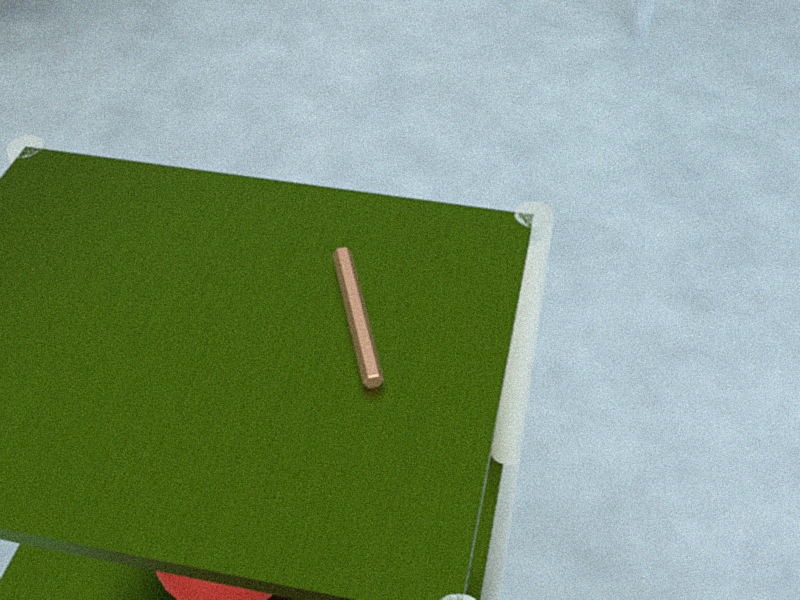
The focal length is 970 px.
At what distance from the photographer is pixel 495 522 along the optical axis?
0.695 metres

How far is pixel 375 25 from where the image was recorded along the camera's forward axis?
57.10 inches

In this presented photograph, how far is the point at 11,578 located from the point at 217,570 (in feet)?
0.946

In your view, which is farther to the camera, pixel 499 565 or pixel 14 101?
pixel 14 101

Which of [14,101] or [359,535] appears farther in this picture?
[14,101]

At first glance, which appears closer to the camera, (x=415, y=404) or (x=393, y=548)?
(x=393, y=548)

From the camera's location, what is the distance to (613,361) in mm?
989

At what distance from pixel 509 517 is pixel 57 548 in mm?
387

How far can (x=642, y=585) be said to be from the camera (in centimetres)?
81.6

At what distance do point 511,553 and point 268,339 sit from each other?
0.470 metres

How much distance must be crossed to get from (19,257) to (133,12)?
110.5 centimetres

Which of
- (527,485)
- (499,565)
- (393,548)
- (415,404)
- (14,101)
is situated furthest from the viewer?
(14,101)

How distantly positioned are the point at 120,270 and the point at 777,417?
2.275 ft

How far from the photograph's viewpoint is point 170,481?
0.389 metres

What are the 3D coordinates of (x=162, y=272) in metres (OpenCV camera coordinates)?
(-0.115, -0.013, 0.473)

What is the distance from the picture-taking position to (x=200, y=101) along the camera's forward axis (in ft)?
4.316

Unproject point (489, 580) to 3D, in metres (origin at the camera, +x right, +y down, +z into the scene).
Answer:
(0.069, 0.217, 0.755)

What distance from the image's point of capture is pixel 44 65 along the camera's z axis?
138.0 cm

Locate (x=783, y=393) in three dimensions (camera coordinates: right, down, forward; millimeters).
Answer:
(377, 92, 958)

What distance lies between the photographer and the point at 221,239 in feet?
1.606

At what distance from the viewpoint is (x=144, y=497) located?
38.4cm

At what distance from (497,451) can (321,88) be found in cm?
81.8

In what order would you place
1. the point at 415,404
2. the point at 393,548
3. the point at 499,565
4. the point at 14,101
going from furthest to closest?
the point at 14,101, the point at 499,565, the point at 415,404, the point at 393,548
